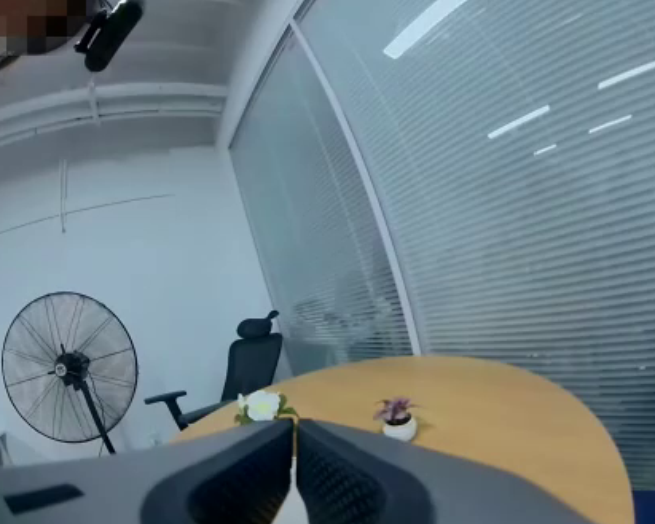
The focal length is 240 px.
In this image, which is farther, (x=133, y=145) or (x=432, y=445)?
(x=133, y=145)

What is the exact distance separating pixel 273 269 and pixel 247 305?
1.223ft

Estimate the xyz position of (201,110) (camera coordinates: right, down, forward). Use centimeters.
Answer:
(-97.9, -127.7, 168.8)

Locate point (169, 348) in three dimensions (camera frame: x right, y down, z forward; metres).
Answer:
(-1.075, 0.562, 1.350)

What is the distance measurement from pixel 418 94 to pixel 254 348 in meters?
1.409

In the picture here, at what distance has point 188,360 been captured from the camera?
4.557 ft

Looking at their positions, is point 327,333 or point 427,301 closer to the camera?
point 427,301

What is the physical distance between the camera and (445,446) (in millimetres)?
320

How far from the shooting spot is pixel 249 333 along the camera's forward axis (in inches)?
54.72

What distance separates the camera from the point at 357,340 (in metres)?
1.068

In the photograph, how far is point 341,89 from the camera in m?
0.891

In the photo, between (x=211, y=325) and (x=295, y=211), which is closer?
(x=295, y=211)

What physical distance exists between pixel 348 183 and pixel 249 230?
3.490 feet

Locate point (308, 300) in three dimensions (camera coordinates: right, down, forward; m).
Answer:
(-0.106, 0.214, 1.328)

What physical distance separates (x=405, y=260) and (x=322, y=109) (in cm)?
74.2

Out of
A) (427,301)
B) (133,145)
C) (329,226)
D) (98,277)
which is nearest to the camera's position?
(427,301)

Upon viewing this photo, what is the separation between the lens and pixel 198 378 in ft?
4.542

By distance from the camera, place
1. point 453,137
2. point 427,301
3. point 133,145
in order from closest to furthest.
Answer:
1. point 453,137
2. point 427,301
3. point 133,145

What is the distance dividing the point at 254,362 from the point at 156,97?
203.6cm

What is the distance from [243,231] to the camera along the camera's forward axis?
1.845 m

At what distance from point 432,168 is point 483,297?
0.404 metres

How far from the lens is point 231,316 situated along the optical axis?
1.625 meters

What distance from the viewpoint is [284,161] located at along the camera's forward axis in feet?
4.186
